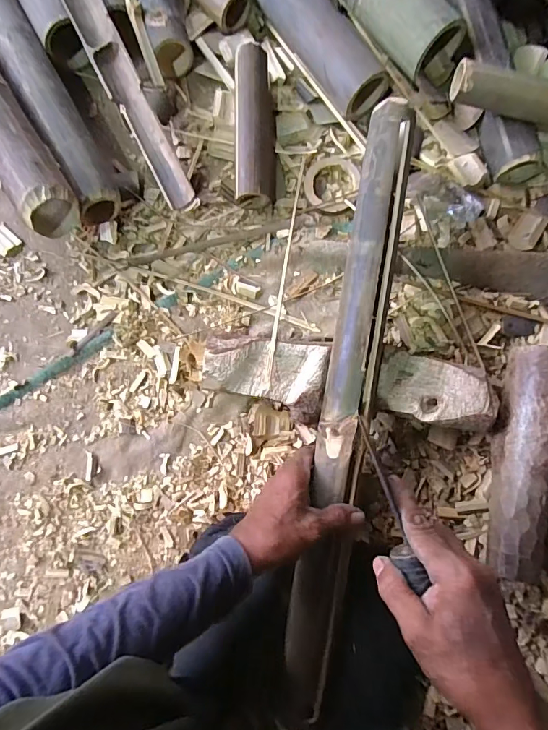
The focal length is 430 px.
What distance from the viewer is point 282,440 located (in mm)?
520

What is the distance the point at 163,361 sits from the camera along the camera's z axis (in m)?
0.54

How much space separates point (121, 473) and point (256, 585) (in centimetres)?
20.7

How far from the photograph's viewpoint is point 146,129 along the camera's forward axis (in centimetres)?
52.8

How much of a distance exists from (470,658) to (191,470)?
33.7 centimetres

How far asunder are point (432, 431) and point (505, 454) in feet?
0.26

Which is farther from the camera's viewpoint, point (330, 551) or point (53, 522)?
point (53, 522)

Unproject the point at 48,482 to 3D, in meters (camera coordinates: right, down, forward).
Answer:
(-0.276, 0.143, 0.528)

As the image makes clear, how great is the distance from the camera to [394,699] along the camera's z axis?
1.526 ft

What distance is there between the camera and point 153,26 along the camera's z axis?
554 mm

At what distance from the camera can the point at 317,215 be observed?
0.56m

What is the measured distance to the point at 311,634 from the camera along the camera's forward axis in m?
0.45

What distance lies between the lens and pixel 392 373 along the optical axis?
1.612 feet

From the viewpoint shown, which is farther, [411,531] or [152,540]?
[152,540]

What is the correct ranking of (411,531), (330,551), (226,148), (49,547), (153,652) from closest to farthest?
(153,652) < (411,531) < (330,551) < (49,547) < (226,148)

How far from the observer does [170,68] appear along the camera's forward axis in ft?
1.96

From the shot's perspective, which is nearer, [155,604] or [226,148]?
[155,604]

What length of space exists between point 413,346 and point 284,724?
42.9 centimetres

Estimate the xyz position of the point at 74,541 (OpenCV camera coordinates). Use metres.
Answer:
(-0.237, 0.211, 0.515)

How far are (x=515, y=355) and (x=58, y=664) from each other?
0.51 m

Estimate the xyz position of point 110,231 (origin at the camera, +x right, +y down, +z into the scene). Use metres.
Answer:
(-0.215, -0.175, 0.569)

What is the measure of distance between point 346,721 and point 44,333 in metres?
0.55

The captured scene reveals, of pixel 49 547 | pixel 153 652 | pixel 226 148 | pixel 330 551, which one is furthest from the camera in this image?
pixel 226 148
